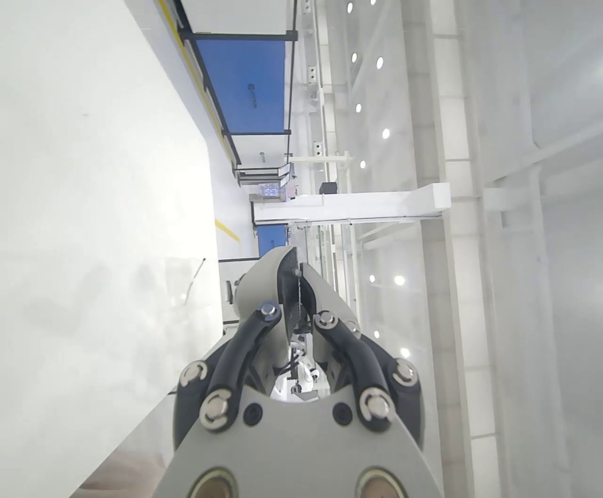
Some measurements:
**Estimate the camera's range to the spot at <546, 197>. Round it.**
approximately 2.37 meters

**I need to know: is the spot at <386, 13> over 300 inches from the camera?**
no

